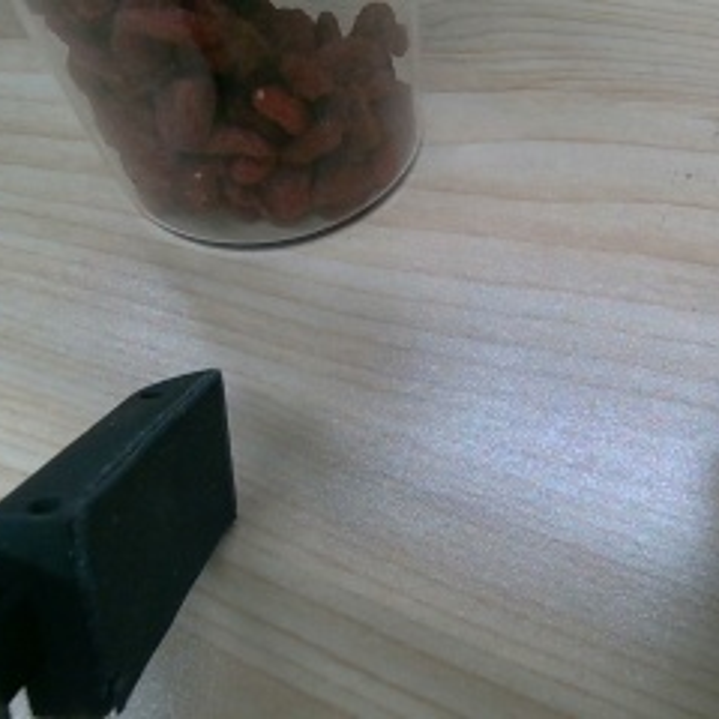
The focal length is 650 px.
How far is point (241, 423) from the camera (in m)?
0.107
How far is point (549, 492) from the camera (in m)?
0.101
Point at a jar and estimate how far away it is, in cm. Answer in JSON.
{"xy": [241, 97], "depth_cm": 9.8}
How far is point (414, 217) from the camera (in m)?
0.128
